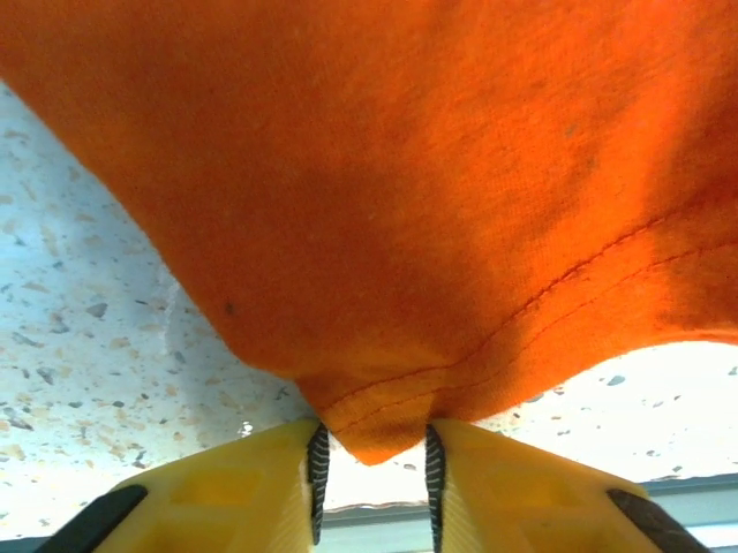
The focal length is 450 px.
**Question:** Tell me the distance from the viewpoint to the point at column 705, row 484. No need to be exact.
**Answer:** Estimated at 11 centimeters.

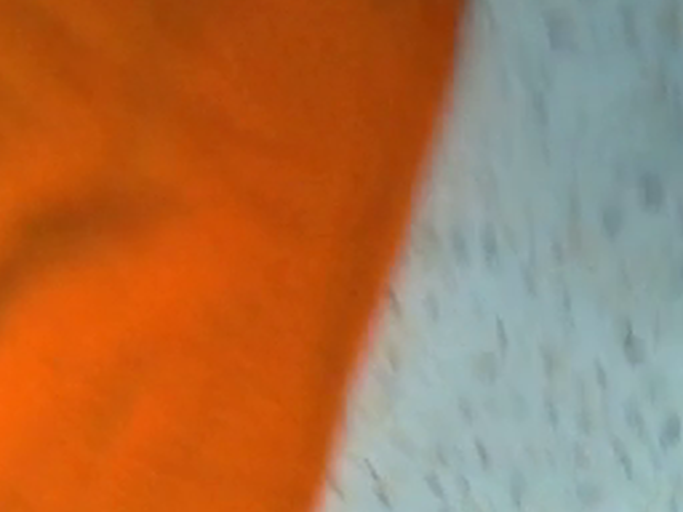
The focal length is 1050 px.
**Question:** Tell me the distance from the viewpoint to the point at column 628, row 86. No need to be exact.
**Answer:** Estimated at 14 centimeters.

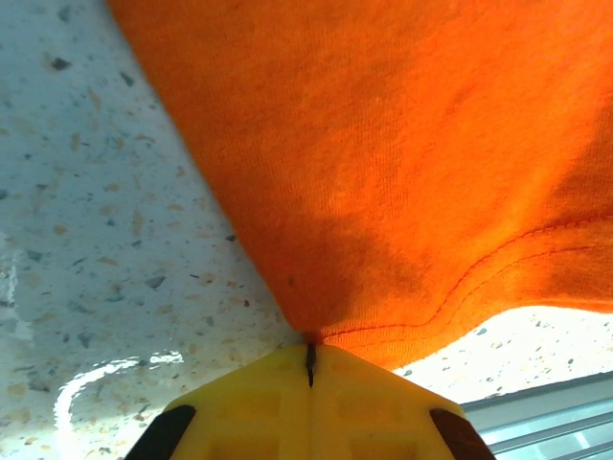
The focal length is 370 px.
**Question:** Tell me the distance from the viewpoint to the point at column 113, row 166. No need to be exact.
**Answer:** Estimated at 6 centimeters.

